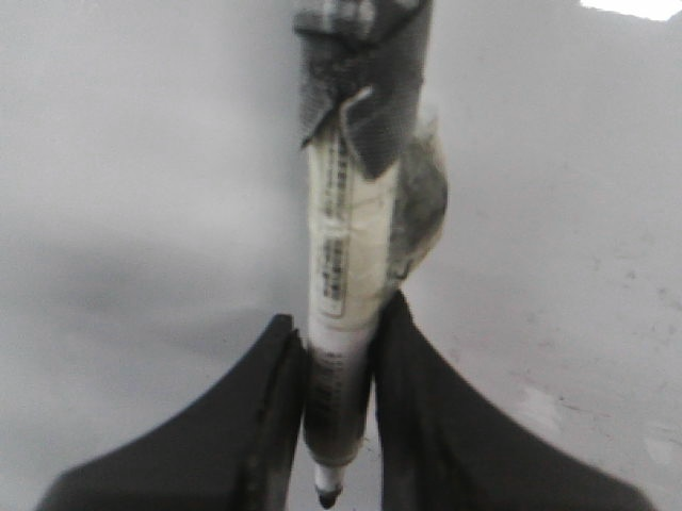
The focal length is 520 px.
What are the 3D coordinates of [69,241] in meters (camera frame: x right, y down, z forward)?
(-0.075, 0.003, 0.146)

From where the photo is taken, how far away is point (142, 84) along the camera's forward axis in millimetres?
122

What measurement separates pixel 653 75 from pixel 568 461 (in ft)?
0.243

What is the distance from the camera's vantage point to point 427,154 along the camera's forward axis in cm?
10.6

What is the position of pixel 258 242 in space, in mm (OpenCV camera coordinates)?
(-21, 3, 132)

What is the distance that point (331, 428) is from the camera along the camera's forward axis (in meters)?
0.116

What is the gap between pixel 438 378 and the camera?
0.277ft

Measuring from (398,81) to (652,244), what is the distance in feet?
0.226

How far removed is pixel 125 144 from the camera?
0.425 ft

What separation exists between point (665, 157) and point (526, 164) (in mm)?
26

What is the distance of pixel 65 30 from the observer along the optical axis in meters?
0.121

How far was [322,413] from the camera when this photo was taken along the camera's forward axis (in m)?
0.114

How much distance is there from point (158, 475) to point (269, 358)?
3.9 centimetres

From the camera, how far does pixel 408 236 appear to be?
0.108 m

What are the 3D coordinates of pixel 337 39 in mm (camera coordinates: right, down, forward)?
(-1, -28, 77)

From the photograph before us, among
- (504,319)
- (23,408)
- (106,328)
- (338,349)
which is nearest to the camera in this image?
(338,349)

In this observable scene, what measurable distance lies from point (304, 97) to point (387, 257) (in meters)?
0.036

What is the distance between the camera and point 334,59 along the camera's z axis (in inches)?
3.08

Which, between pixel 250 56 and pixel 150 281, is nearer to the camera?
pixel 250 56

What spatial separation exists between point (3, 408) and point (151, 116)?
0.126 meters

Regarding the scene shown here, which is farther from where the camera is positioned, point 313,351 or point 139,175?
point 139,175

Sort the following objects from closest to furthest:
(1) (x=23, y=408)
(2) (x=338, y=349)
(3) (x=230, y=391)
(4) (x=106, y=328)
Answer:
(3) (x=230, y=391) < (2) (x=338, y=349) < (4) (x=106, y=328) < (1) (x=23, y=408)

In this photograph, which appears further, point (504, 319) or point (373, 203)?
point (504, 319)
